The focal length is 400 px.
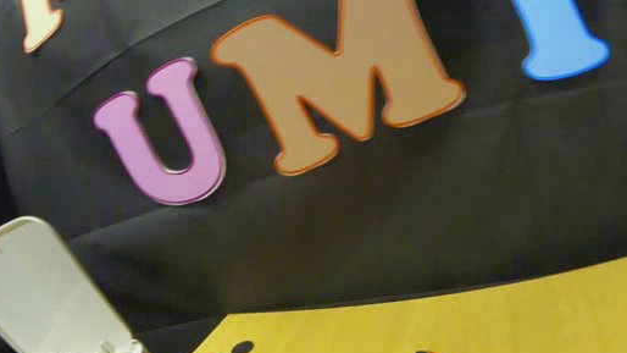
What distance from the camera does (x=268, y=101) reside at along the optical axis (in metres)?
0.707

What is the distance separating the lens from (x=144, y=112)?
792 millimetres

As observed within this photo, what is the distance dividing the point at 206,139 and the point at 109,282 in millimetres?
525

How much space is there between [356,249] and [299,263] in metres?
0.124

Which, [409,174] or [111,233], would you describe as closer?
[409,174]

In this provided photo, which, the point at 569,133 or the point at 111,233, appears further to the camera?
the point at 111,233

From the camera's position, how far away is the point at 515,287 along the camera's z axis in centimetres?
60.7

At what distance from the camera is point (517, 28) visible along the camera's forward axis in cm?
55.6

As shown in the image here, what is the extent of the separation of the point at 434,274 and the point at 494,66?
434 millimetres

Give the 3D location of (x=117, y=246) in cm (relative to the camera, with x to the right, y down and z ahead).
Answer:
(-48.1, 18.0, 89.2)

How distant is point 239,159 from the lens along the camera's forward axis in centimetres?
75.5

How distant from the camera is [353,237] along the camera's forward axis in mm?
735

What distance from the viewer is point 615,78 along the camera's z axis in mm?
522

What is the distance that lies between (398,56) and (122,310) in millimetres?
950

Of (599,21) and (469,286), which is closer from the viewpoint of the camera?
(599,21)

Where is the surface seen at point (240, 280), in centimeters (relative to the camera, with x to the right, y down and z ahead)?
(-15.7, 25.1, 83.7)

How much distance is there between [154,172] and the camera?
32.71 inches

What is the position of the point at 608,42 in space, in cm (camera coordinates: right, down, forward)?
(49.2, -27.8, 51.3)

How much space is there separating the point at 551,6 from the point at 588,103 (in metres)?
0.191

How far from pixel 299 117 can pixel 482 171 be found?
0.330 meters

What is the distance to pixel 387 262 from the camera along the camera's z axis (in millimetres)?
732
